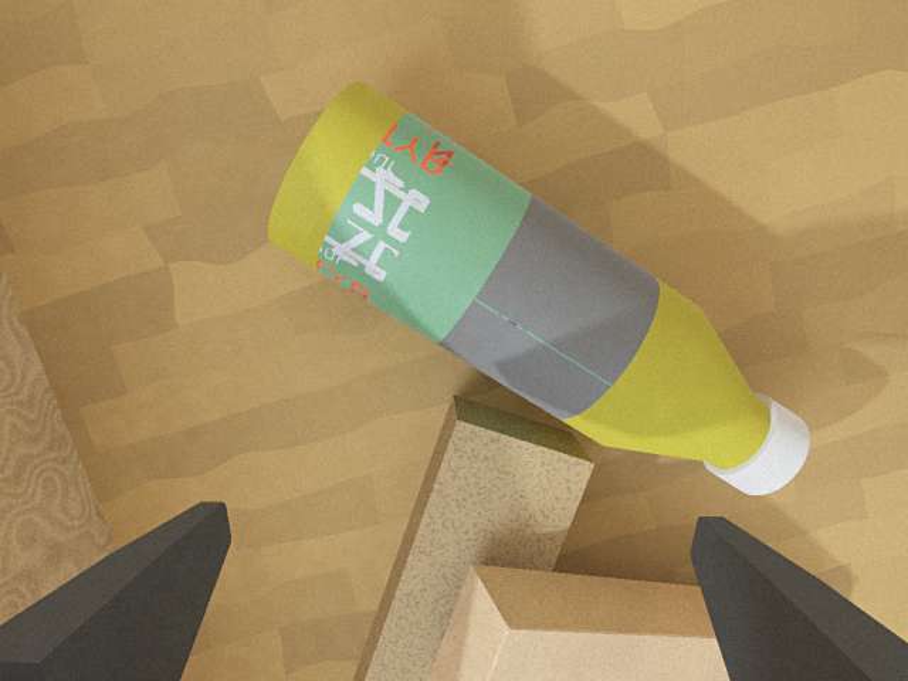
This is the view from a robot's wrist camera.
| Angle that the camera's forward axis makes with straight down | 10° |
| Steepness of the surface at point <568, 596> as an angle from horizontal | 90° |
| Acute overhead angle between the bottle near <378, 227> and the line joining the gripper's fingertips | 31° |
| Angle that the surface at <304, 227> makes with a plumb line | 53° |
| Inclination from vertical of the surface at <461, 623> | 18° |
